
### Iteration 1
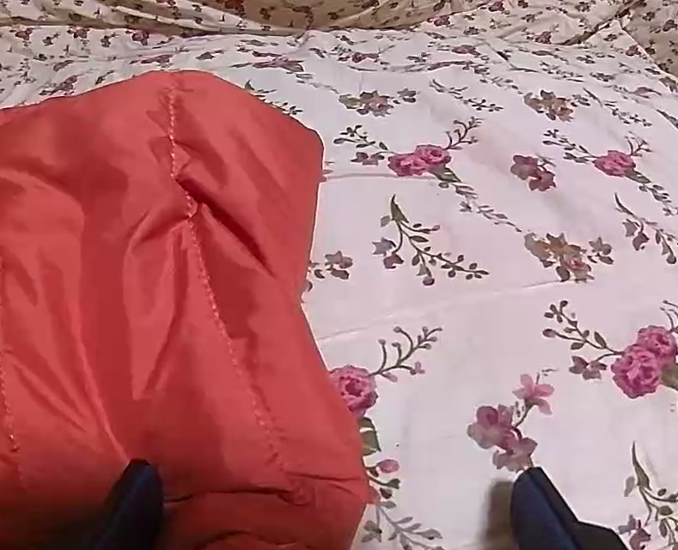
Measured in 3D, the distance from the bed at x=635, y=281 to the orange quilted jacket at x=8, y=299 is 19.7 cm.
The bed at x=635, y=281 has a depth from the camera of 17.1 cm.
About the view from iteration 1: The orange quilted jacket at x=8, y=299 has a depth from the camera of 11.0 cm.

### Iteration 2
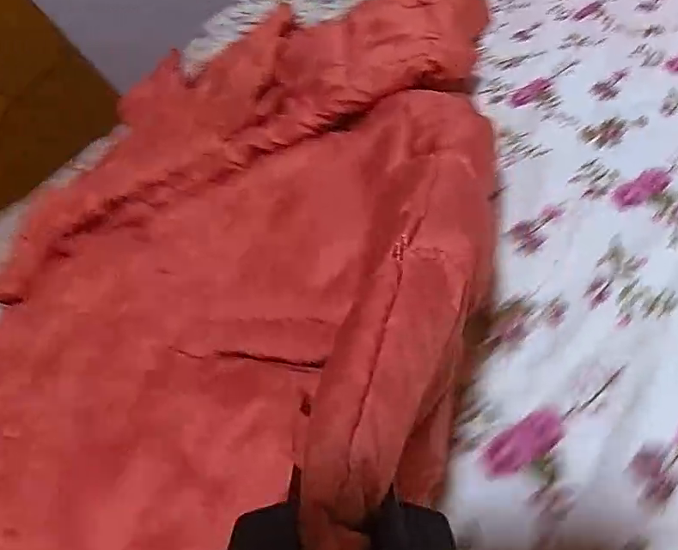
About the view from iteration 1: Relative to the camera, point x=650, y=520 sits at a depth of 10.8 cm.
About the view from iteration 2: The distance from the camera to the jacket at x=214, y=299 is 25.6 cm.

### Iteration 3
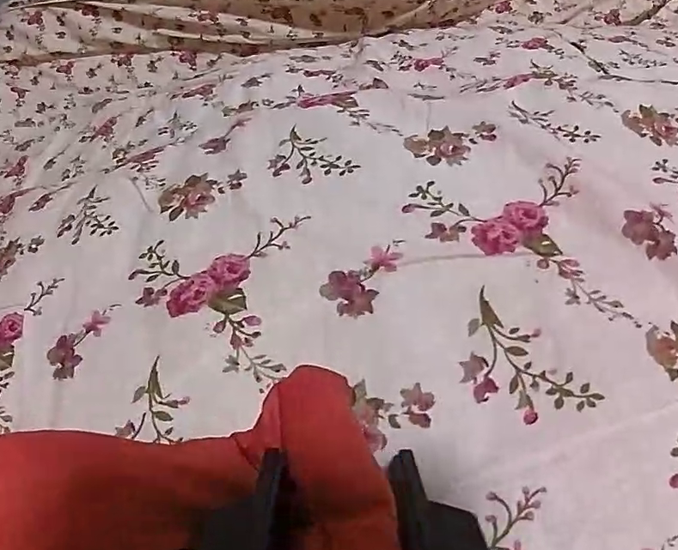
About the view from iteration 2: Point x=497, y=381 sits 18.8 cm from the camera.

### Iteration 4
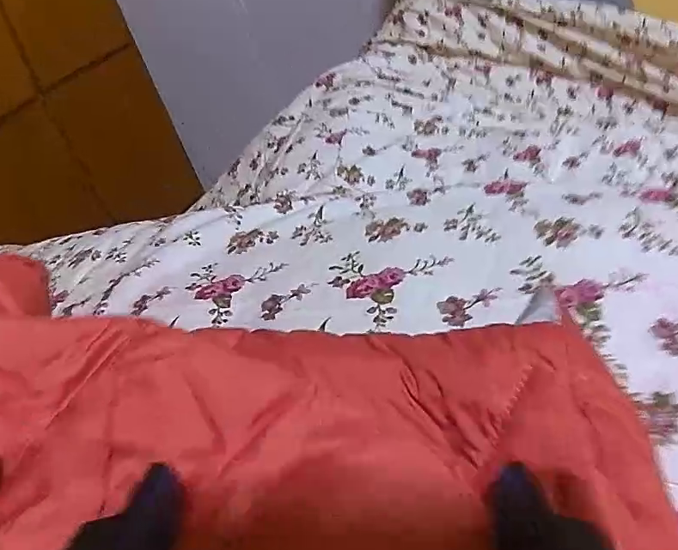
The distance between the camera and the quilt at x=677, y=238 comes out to 22.6 cm.
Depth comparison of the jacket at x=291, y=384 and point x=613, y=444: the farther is the jacket at x=291, y=384.
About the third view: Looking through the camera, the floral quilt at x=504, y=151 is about 19.6 cm away.
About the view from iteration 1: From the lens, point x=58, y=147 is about 13.6 cm away.
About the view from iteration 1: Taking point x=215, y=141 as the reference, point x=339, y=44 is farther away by 35.7 cm.
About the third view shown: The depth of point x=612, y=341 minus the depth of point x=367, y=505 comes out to 3.2 cm.
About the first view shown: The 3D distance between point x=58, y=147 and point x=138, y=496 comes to 10.2 cm.
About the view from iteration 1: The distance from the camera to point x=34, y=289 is 11.3 cm.
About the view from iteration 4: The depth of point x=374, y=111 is 56.9 cm.
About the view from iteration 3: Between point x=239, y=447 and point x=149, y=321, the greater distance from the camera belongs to point x=149, y=321.
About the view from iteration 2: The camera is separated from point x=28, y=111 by 154.7 cm.
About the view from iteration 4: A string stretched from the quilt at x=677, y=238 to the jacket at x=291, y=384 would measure 20.7 cm.
